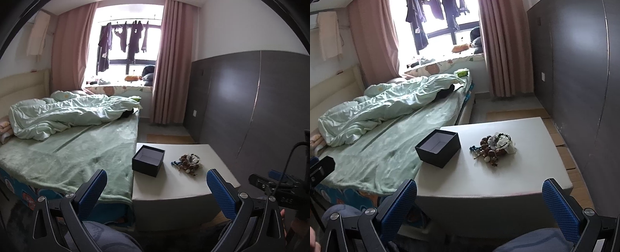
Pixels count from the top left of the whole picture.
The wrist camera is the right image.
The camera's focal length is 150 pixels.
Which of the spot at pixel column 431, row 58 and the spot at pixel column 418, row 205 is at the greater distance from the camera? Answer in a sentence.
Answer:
The spot at pixel column 431, row 58 is the more distant one.
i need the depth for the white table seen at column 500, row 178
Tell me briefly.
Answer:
35.7 cm or so.
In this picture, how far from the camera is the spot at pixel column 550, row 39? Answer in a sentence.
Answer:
It's roughly 97.0 cm from the lens.
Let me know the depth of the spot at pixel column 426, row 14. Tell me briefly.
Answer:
Close to 219.0 cm.
